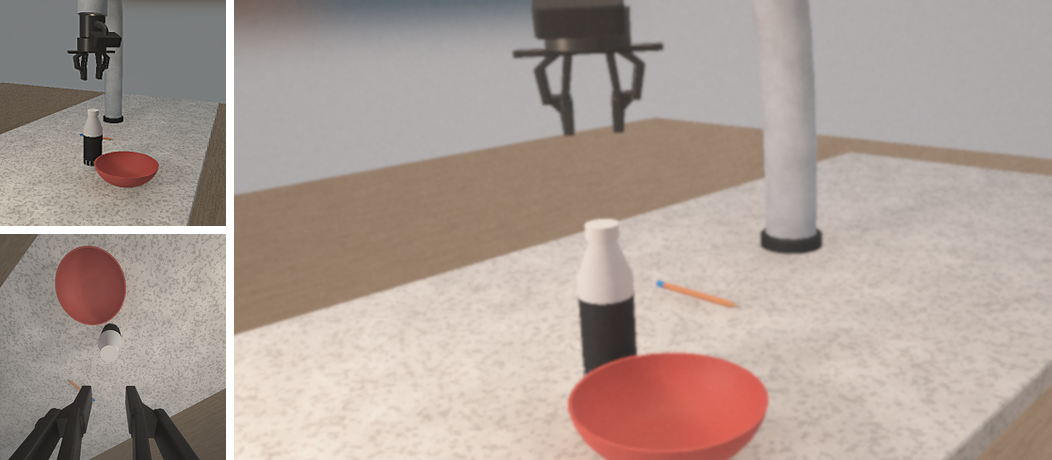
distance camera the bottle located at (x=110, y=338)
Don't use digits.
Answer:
Twenty centimetres
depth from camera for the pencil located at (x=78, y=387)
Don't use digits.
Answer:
Forty centimetres
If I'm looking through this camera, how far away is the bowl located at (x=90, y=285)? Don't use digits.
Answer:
Twenty-nine centimetres
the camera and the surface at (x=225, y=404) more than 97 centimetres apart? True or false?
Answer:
True
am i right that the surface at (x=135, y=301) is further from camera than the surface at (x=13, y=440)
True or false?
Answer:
False
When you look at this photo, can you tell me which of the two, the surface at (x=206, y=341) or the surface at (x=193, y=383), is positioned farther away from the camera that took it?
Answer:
The surface at (x=193, y=383)
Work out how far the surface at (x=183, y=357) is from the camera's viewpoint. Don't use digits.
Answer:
Thirty-six centimetres
